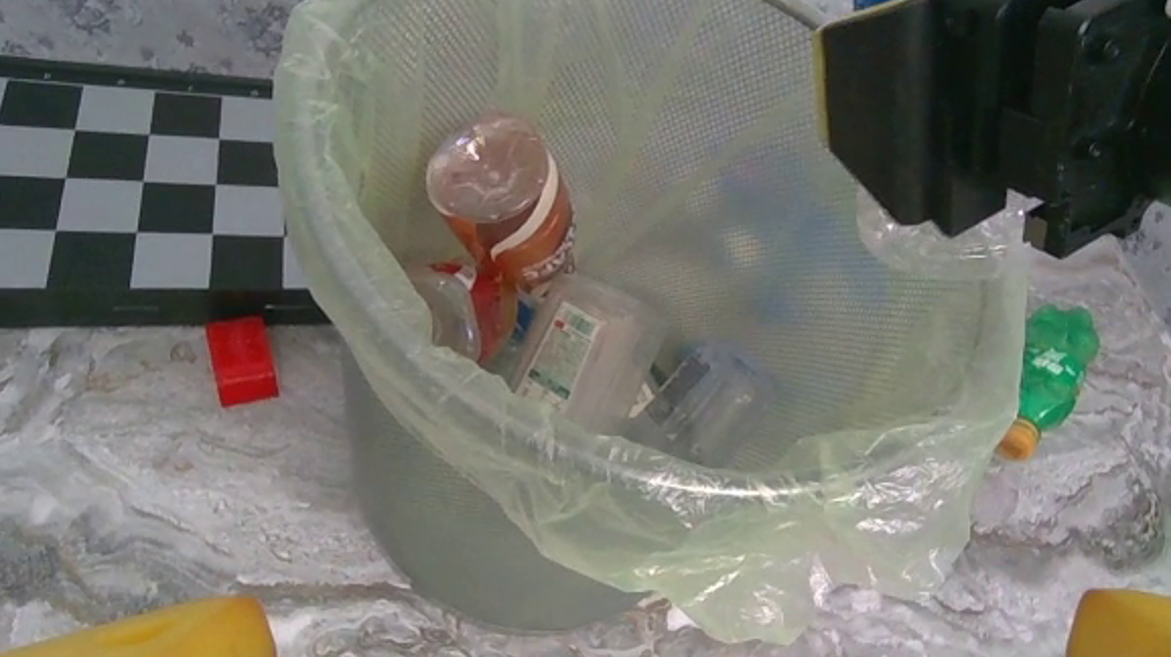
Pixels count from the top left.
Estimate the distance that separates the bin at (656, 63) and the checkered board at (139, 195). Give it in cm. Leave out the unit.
32.9
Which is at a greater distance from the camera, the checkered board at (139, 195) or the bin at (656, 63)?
checkered board
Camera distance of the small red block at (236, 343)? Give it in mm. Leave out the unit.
472
